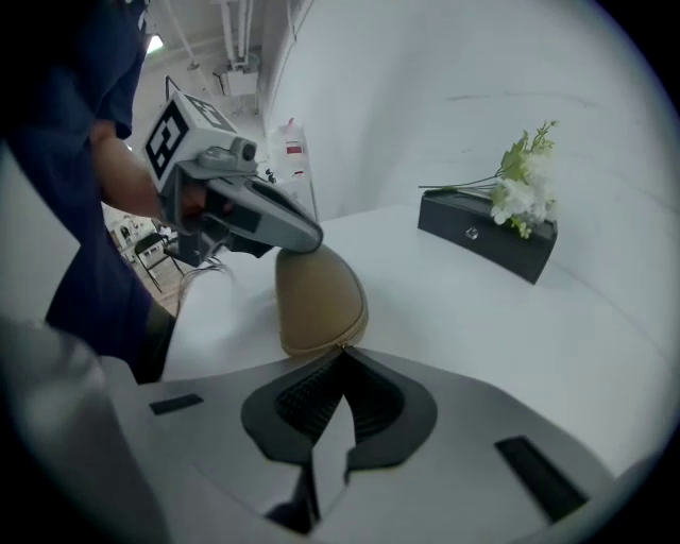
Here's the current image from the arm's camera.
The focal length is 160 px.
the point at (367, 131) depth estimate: 20.3in
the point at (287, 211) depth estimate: 4.9in
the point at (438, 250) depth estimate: 9.8in
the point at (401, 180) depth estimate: 18.8in
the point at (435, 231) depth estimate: 11.3in
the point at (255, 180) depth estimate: 5.5in
